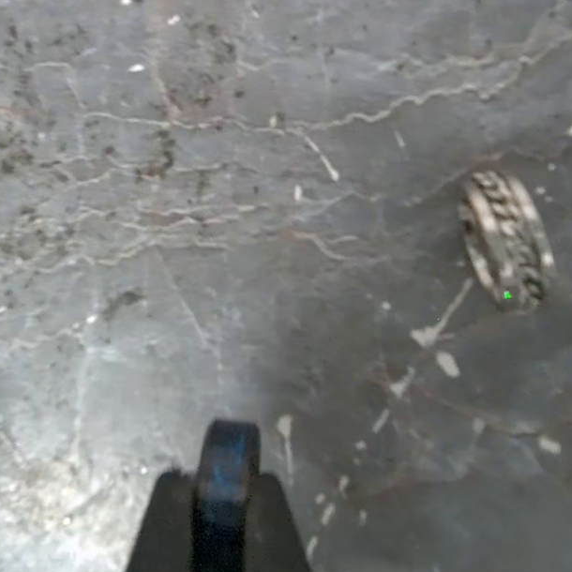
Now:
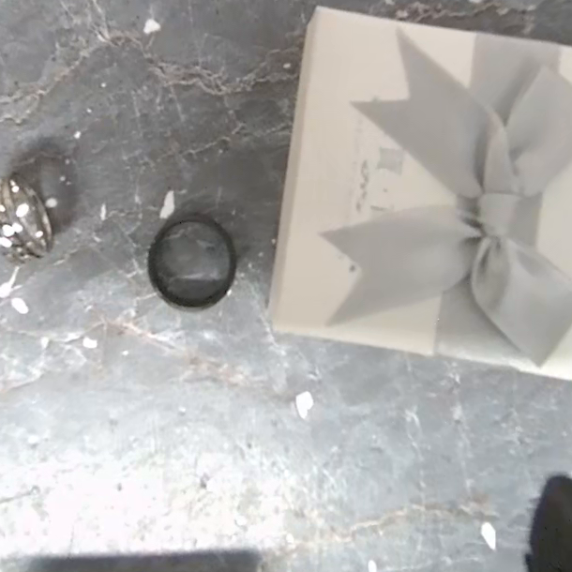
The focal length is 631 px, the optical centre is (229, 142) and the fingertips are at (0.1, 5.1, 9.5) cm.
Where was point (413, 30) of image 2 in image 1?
out of view
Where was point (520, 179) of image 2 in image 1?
out of view
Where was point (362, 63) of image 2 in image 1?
out of view
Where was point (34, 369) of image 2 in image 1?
[456, 464]
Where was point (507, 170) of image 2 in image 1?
out of view
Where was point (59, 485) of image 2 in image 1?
out of view
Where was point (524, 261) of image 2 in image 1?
out of view
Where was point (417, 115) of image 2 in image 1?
out of view
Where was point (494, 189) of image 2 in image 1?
out of view
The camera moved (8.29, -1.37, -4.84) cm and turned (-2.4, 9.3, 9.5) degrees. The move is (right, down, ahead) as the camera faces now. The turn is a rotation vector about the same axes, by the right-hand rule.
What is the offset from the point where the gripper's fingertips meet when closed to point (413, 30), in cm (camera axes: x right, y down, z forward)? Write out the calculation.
Same point in image 1: out of view, so can't triangulate
Estimated depth ≈ 15.3 cm
Right of the camera ≈ 4.5 cm
Down from the camera ≈ -2.5 cm
From the fingertips = (right, down, depth) − fingertips = (4.5, -2.5, 15.3) − (0.1, 5.1, 9.5) = (4.4, -7.6, 5.8) cm
Between the fingers? no
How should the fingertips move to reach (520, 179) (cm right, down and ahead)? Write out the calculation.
Same point in image 1: out of view, so can't triangulate
Estimated depth ≈ 14.9 cm
Right of the camera = (x − centre x) × depth / focal length = (520 − 229) × 14.9 / 631 = 6.9 cm
Down from the camera = (y − centre y) × depth / focal length = (179 − 142) × 14.9 / 631 = 0.9 cm
From the fingertips = (right, down, depth) − fingertips = (6.9, 0.9, 14.9) − (0.1, 5.1, 9.5) = (6.8, -4.2, 5.4) cm
Between the fingers? no
